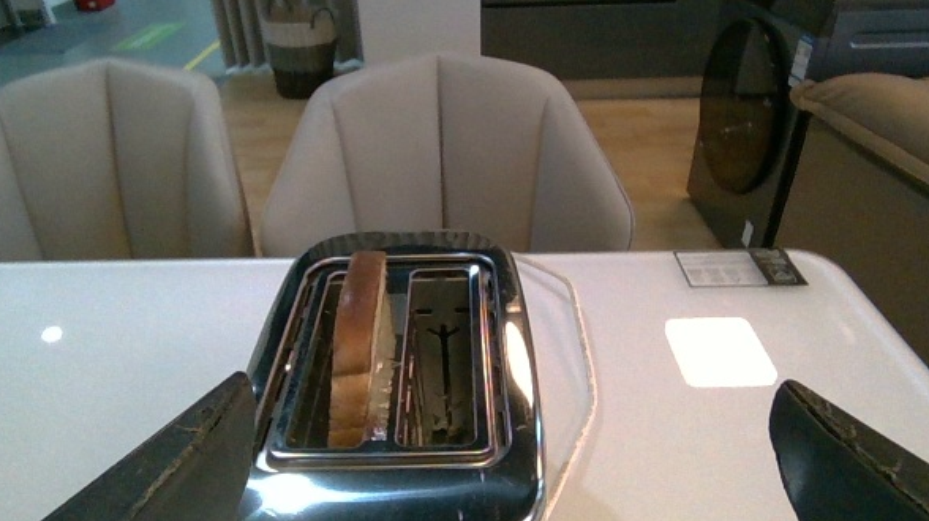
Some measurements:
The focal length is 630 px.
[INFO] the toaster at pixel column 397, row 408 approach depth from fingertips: 16 cm.
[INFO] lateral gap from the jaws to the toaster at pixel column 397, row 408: Left by 4 cm.
